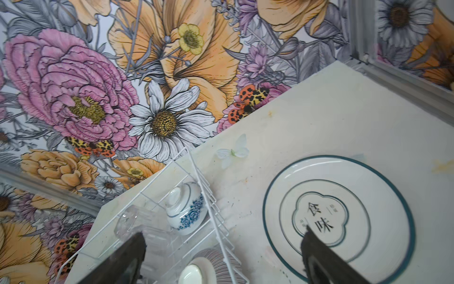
Sideways adjustment for the blue-and-white bowl at (187, 211)? Report lengths in centimeters. -> left: 7.0 centimetres
in the cam frame, jaws up or down toward the ribbed bowl at (208, 268) -> down
Tell me if the ribbed bowl at (208, 268) is further right than the fingers. Answer yes or no. -> no
How far does the hand have to reach forward to get level with the ribbed bowl at (208, 268)? Report lengths in centimeters. -> around 7.0 centimetres
Distance the end effector must still advance to come level with the blue-and-white bowl at (187, 211)? Report lengths in centimeters. -> around 18.1 centimetres
